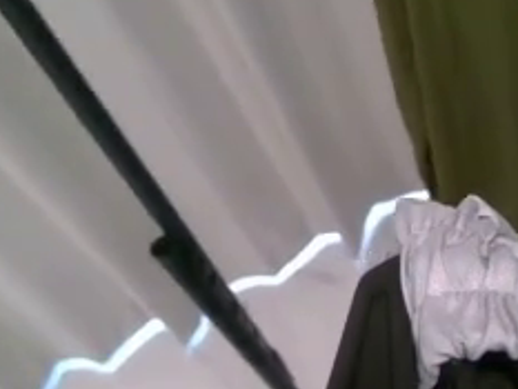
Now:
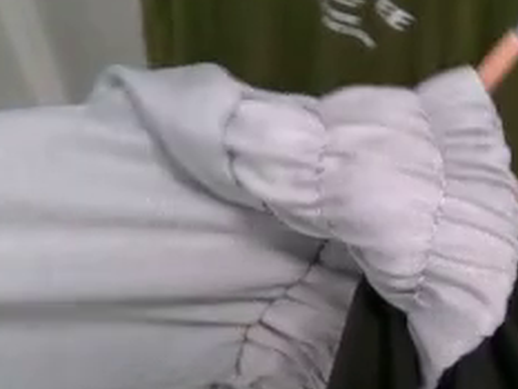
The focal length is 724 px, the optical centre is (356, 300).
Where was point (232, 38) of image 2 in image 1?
[474, 86]
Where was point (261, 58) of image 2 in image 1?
[503, 96]
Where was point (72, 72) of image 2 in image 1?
[325, 171]
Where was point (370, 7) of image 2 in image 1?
out of view
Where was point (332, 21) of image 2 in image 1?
out of view
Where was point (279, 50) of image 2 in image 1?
[516, 83]
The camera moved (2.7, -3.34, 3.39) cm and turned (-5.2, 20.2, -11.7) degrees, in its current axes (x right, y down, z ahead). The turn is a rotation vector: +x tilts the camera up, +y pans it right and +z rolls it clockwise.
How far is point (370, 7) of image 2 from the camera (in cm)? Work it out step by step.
Same point in image 1: out of view, so can't triangulate
Depth by eye ≈ 57.1 cm
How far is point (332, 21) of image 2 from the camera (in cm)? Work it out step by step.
Same point in image 1: out of view, so can't triangulate
Depth by eye ≈ 60.8 cm
